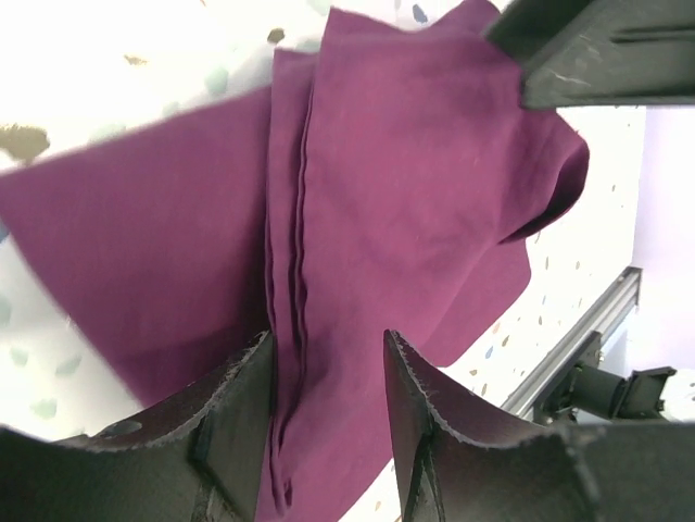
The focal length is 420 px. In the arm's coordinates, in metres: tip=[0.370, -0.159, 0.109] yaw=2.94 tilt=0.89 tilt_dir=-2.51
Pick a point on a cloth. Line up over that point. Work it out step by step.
Cloth: at (148, 227)
Going straight down, the gripper lands at: (304, 321)
Offset right in the image ≈ -0.046 m
Offset up in the image ≈ 0.037 m
Image right, in the arm's axes = (cos(yaw), sin(yaw)) = (cos(2.94), sin(2.94)) = (-0.980, 0.200)
Image up, in the arm's axes = (-sin(yaw), cos(yaw)) = (-0.200, -0.980)
Move = offset right * image right + offset up * image up = -0.046 * (-0.980, 0.200) + 0.037 * (-0.200, -0.980) = (0.038, -0.045) m
Target = tip + move = (0.370, -0.159) + (0.038, -0.045) = (0.408, -0.204) m
Length of the move = sqrt(0.038^2 + (-0.045)^2) = 0.059 m
Lined up already (within 0.02 m)? 0.059 >= 0.02, so no
